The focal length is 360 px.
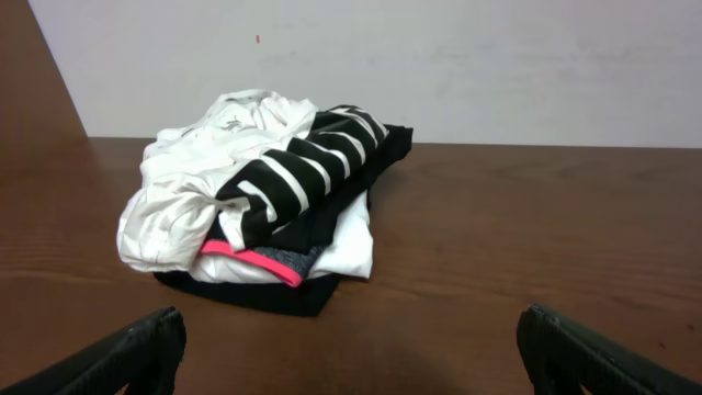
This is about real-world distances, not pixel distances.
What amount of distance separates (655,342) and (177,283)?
40.2 centimetres

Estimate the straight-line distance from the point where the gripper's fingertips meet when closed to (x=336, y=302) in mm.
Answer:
228

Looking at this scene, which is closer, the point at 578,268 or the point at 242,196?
the point at 242,196

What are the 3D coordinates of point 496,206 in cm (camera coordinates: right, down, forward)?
(17.8, 1.0, 44.1)

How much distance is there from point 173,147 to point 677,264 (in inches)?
19.39

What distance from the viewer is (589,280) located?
0.332m

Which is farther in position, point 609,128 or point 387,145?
point 609,128

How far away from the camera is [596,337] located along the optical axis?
7.2cm

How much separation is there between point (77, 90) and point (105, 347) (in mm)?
714

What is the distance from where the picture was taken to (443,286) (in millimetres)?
329

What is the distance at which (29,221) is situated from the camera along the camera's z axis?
426 millimetres

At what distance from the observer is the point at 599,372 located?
6.6cm

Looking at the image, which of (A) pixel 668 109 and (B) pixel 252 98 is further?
(A) pixel 668 109

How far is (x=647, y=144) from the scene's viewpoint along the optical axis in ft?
1.899

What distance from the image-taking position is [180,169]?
0.285m

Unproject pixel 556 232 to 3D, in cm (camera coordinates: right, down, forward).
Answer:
(22.8, 3.8, 39.7)

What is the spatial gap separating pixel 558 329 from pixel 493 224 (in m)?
0.351

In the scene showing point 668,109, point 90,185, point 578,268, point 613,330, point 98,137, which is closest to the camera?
point 613,330

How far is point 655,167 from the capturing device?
522mm

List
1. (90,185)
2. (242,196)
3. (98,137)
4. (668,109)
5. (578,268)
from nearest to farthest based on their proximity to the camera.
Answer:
(242,196) → (578,268) → (90,185) → (668,109) → (98,137)

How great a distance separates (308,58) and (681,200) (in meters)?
0.542

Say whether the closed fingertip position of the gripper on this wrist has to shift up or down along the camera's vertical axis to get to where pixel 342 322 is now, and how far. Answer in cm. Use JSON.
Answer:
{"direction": "down", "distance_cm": 6.9}

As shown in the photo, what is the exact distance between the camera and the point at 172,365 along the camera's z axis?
89 millimetres

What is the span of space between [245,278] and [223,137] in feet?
0.409

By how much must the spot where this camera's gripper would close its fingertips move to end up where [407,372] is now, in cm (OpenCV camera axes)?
(4.0, 9.3, 16.3)

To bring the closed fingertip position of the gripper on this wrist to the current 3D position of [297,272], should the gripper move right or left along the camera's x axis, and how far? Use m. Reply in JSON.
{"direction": "left", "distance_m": 0.042}

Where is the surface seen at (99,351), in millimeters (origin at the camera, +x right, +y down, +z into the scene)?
(-48, 29, 67)
